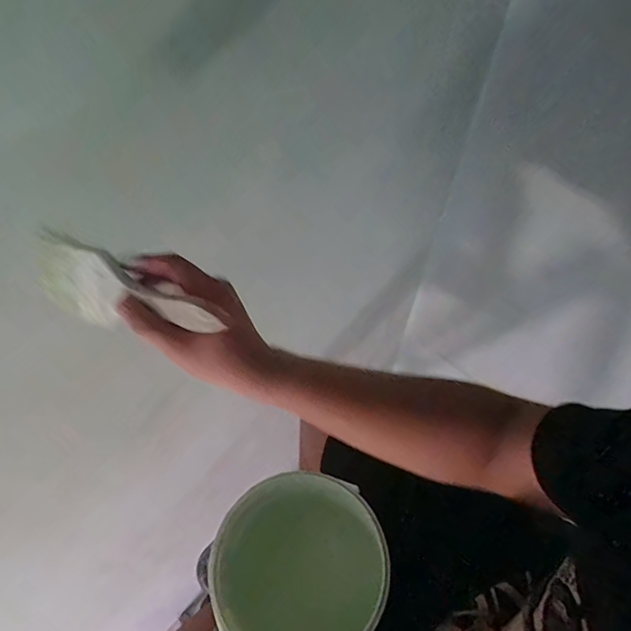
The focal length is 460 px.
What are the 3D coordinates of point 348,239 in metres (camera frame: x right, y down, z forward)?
(0.127, -0.291, 1.762)

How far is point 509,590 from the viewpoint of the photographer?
1.379 ft

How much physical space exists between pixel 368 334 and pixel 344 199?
2.052ft

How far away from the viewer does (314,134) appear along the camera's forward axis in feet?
4.919

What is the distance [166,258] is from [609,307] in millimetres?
1348

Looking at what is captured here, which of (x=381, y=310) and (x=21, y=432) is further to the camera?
(x=381, y=310)

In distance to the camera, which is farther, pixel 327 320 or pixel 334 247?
pixel 327 320

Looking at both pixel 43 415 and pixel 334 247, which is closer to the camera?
pixel 43 415

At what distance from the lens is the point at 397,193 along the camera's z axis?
1.483 meters

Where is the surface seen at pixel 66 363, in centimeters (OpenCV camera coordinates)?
(-46.0, 8.9, 84.6)

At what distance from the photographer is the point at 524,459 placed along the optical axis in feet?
1.245

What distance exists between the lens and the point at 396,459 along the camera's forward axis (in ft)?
1.356

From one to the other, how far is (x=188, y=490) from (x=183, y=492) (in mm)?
14

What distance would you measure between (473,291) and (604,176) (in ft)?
2.254

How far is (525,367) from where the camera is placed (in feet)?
5.556

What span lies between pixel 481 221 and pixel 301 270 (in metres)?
0.871

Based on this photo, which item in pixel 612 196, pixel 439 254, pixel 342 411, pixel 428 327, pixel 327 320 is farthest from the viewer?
pixel 327 320

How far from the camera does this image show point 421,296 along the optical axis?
1.753 metres

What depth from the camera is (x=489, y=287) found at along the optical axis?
1.537 m

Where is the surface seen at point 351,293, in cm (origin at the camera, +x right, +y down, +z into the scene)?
(15.2, -9.4, 194.1)

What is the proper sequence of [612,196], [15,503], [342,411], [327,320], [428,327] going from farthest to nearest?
[327,320] > [428,327] > [612,196] > [15,503] > [342,411]

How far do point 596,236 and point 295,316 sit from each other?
1301 millimetres

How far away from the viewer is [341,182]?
1606 millimetres
